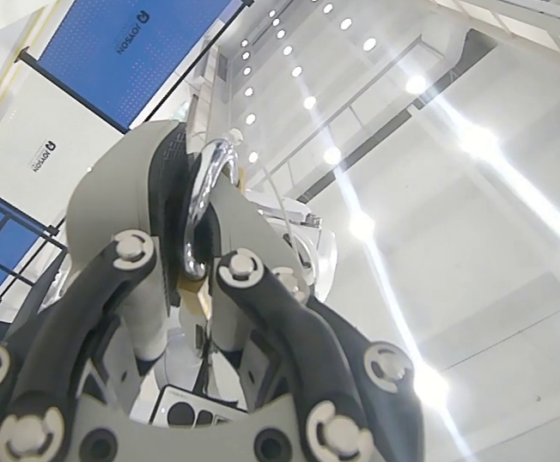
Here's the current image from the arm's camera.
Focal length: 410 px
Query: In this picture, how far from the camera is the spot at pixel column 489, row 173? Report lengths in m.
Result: 8.572 m.
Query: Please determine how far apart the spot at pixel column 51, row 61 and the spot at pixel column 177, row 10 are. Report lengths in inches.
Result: 47.8 in.
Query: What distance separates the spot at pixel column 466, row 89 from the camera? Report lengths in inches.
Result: 364.1 in.
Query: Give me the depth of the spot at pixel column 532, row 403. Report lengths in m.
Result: 7.429 m.
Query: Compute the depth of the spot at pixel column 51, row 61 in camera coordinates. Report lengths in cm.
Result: 305.6 cm.
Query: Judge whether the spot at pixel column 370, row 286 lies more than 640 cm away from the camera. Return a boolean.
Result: True
